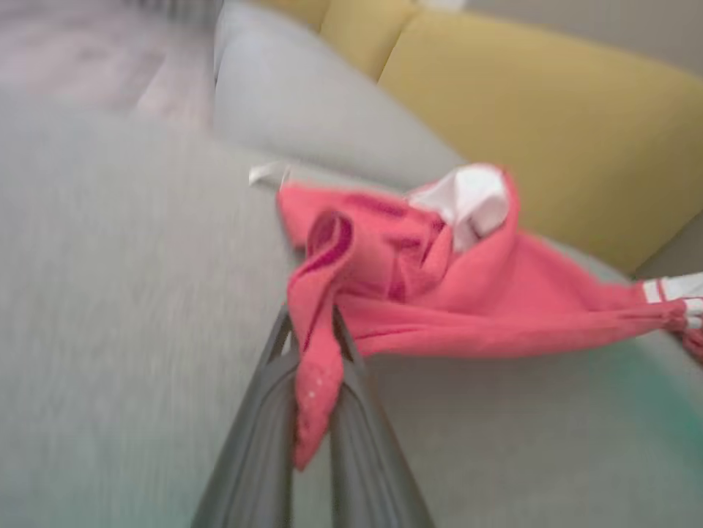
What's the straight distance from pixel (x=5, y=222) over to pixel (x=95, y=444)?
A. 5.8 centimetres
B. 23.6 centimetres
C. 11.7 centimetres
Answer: C
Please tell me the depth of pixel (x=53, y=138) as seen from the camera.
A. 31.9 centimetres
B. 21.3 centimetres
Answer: B
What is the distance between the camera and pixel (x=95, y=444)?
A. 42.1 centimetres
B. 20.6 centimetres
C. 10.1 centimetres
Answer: C
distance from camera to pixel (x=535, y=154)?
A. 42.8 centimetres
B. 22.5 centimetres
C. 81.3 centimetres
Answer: C
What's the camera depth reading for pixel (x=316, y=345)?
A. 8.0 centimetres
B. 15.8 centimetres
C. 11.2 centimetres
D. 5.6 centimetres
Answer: A
